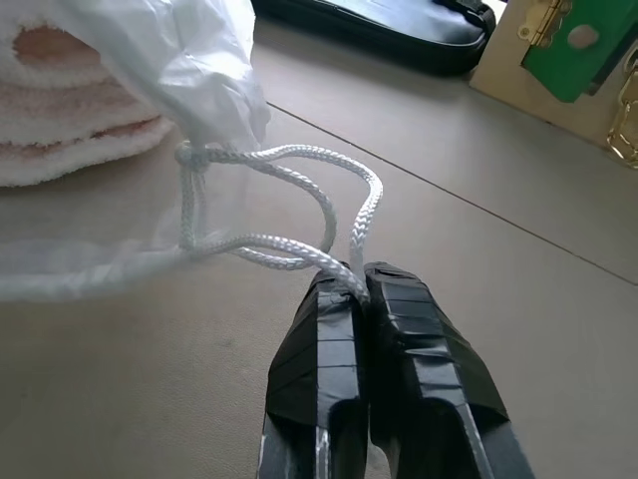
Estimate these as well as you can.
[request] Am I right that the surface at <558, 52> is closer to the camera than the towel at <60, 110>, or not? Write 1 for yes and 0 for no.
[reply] 0
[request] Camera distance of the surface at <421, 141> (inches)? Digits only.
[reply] 8.5
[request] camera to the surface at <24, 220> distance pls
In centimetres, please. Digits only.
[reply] 13.6
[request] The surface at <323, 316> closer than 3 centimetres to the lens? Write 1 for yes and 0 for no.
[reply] 0
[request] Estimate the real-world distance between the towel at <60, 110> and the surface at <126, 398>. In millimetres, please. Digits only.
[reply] 100
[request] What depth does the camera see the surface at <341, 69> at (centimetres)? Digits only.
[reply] 24.9
